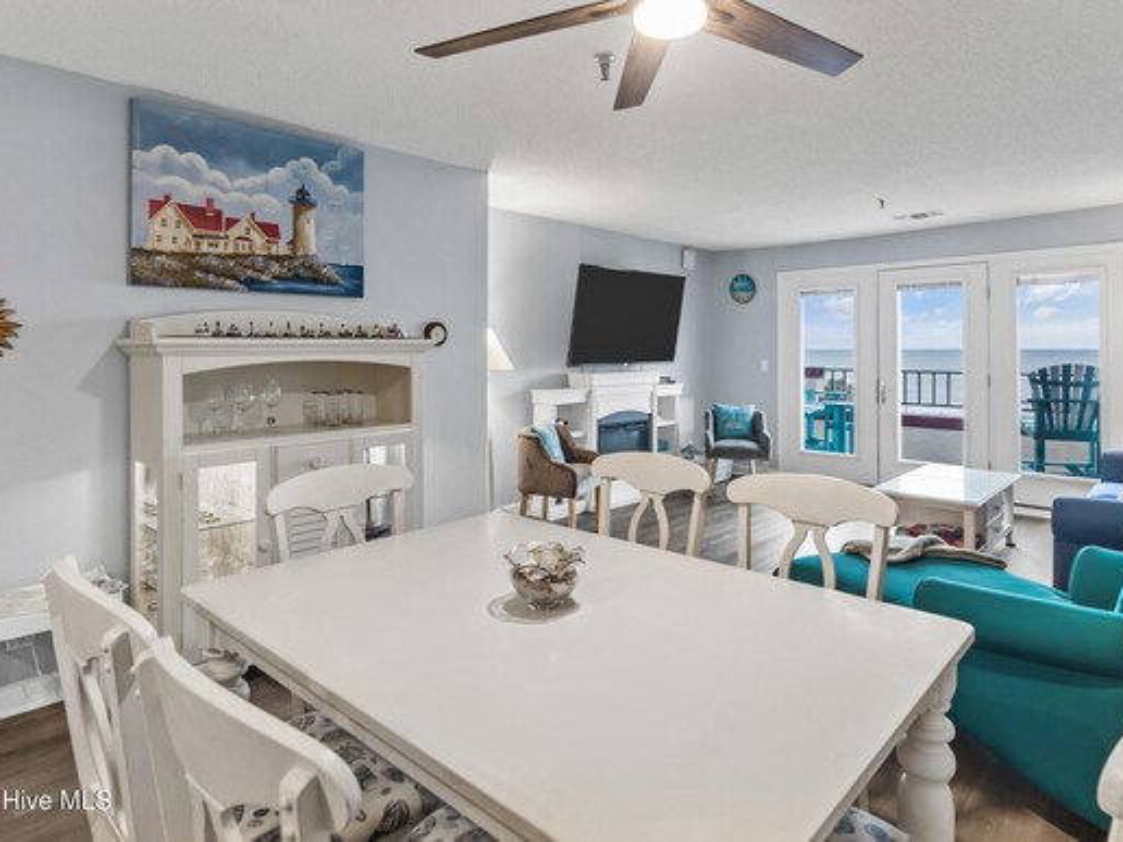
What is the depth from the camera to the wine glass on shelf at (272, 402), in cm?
319.9
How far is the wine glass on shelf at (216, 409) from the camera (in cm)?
307.0
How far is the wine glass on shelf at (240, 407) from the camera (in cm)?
312.7
